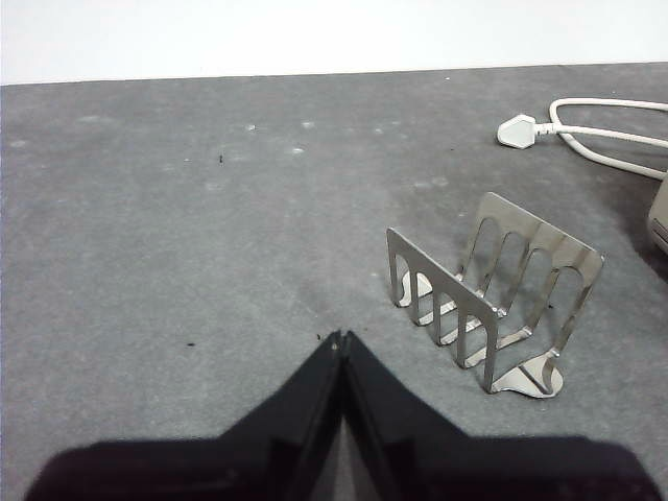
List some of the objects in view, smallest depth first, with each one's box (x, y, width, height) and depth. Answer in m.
metal napkin holder: [387, 193, 217, 205], 0.252 m
white power plug cable: [497, 98, 171, 82], 0.490 m

